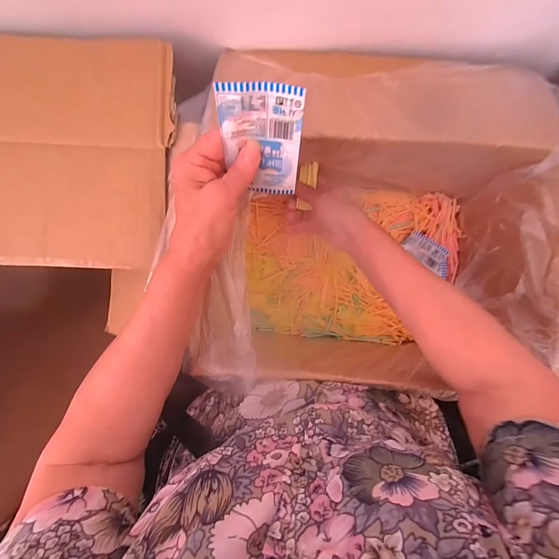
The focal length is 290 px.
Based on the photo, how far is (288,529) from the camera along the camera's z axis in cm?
18.0

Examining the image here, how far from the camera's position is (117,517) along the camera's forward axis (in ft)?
0.72

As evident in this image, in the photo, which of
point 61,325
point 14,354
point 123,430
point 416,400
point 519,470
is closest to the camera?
point 519,470

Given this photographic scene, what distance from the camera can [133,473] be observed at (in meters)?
0.26

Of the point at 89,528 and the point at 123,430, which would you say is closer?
the point at 89,528

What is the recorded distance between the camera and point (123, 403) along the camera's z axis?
0.828 feet

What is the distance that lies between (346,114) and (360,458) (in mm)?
315

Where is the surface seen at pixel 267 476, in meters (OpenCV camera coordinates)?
(-0.009, 0.143, 0.214)

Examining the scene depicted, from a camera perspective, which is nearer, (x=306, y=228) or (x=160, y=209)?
(x=160, y=209)

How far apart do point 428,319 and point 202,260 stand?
22.0cm

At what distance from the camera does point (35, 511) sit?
208 mm

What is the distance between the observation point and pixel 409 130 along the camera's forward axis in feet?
0.98

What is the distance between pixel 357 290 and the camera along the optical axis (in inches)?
19.73

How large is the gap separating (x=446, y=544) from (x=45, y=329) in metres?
0.64

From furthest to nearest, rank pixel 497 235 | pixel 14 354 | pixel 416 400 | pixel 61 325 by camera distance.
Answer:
pixel 61 325 → pixel 14 354 → pixel 497 235 → pixel 416 400

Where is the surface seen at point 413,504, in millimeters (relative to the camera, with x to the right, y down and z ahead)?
(80, 133, 173)

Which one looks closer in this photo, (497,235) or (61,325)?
(497,235)

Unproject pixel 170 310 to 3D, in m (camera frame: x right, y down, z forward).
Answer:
(-0.095, 0.026, 0.255)

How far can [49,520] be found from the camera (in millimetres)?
202

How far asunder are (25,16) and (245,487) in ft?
4.03

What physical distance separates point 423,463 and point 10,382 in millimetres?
611

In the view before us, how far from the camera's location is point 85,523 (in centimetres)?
20.4

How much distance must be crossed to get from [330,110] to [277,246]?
9.08 inches
